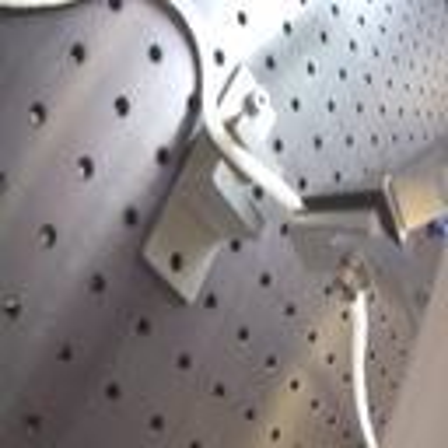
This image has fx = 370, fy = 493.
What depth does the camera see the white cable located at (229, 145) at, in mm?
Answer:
149
